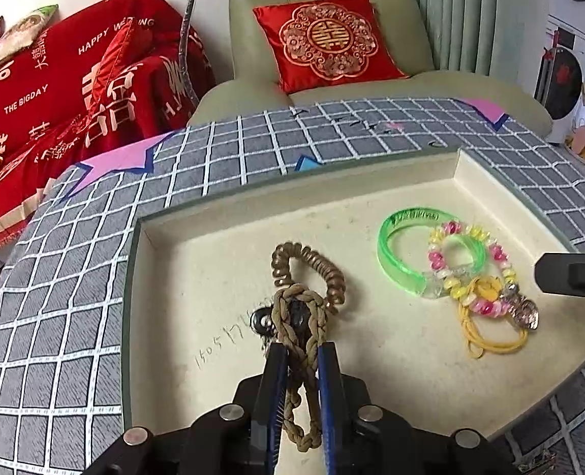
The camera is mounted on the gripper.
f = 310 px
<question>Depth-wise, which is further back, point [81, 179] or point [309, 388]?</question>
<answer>Point [81, 179].</answer>
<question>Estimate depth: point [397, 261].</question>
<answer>Roughly 0.186 m.</answer>
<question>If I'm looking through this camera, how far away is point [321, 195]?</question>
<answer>Roughly 0.251 m.</answer>
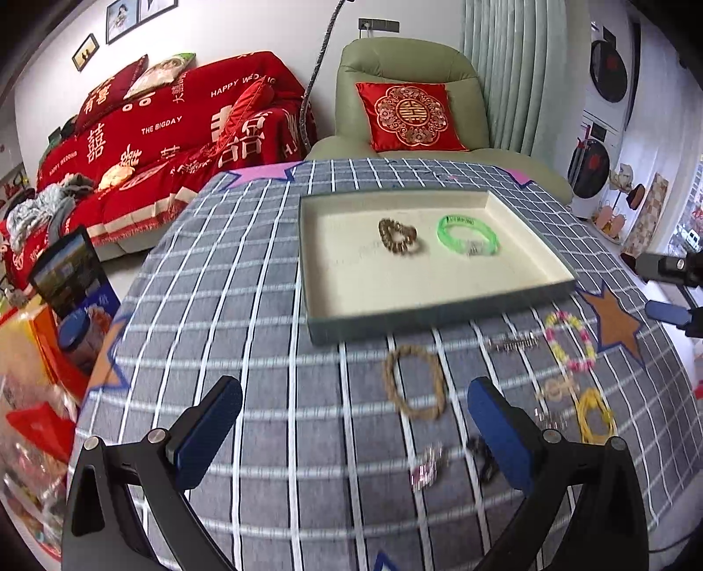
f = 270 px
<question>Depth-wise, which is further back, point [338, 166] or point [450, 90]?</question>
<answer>Point [450, 90].</answer>
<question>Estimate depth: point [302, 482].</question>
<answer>Roughly 0.142 m.</answer>
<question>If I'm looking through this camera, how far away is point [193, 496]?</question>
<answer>Roughly 0.125 m.</answer>
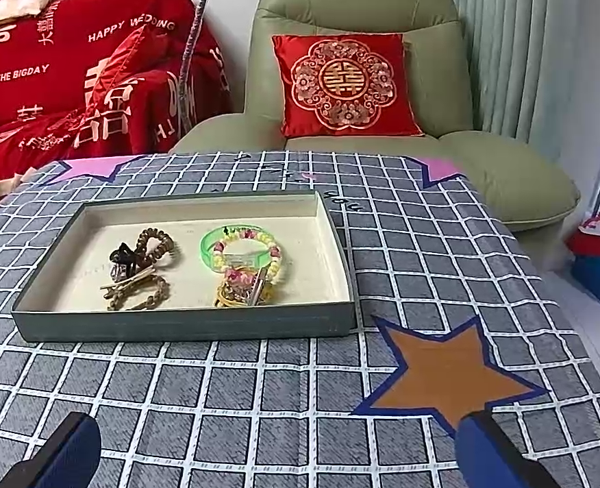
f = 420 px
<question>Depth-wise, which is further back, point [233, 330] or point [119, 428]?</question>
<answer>Point [233, 330].</answer>
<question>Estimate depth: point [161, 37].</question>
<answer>Roughly 1.348 m.</answer>
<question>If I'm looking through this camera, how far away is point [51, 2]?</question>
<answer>Roughly 1.443 m.</answer>
